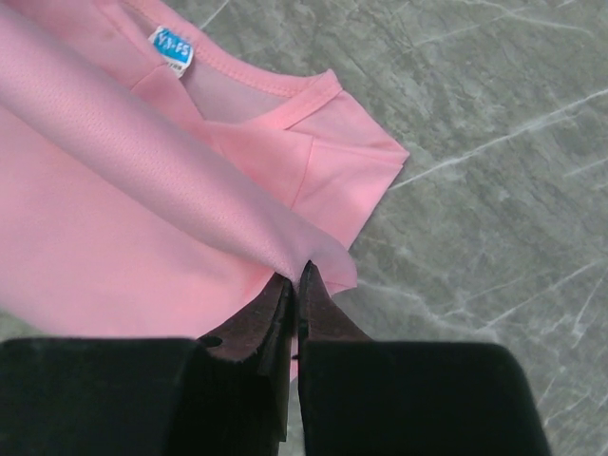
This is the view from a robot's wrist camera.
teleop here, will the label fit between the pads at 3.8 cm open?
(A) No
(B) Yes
(B)
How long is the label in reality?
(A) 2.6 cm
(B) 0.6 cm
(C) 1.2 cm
(A)
